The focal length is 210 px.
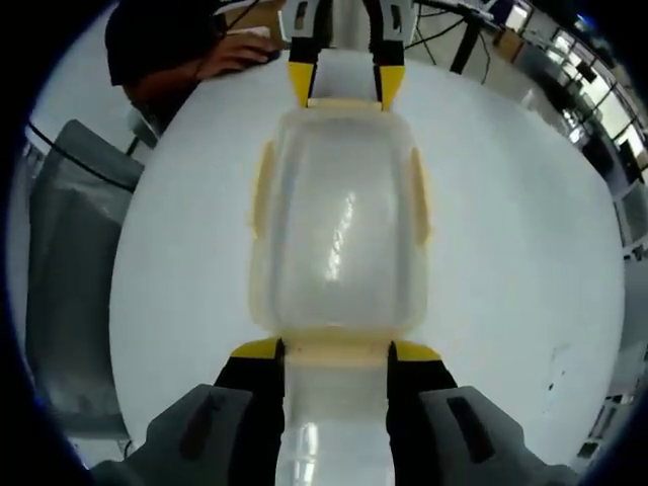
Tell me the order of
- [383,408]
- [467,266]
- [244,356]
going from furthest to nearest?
[467,266]
[383,408]
[244,356]

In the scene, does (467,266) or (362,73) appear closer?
(467,266)

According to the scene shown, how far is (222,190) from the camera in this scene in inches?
7.04

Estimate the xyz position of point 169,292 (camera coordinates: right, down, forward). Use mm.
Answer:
(-153, 43, 156)

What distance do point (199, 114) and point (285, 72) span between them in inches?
5.31

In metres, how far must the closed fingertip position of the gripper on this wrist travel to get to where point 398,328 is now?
0.044

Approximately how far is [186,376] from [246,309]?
0.099 metres

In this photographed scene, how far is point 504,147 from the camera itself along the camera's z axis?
0.198m

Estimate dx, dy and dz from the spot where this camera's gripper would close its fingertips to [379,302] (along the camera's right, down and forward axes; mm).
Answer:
(23, -14, 25)

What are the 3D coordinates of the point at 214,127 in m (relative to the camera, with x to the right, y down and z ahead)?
(-0.145, -0.145, 0.202)

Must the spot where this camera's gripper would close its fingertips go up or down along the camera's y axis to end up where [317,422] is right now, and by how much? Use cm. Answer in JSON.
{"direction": "down", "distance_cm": 8.7}

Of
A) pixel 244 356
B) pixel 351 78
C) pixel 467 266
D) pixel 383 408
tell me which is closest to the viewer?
pixel 244 356

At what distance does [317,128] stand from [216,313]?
192 mm

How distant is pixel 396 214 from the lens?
6.43 inches

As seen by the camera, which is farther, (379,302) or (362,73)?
(362,73)

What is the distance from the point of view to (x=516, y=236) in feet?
0.547

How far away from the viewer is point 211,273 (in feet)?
0.525

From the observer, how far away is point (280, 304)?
0.154 meters

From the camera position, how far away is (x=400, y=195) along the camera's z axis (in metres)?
0.167

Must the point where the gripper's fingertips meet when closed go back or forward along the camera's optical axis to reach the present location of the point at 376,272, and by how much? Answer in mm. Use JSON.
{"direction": "forward", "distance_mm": 24}

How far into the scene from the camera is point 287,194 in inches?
6.51

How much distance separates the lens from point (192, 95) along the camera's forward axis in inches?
9.00

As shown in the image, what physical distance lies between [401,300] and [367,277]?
3.3 centimetres

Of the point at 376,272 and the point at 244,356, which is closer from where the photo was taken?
the point at 244,356

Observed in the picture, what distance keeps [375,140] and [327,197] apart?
7.7cm

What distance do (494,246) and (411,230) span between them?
0.311 ft

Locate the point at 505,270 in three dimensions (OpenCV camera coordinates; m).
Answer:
(0.167, 0.024, 0.158)
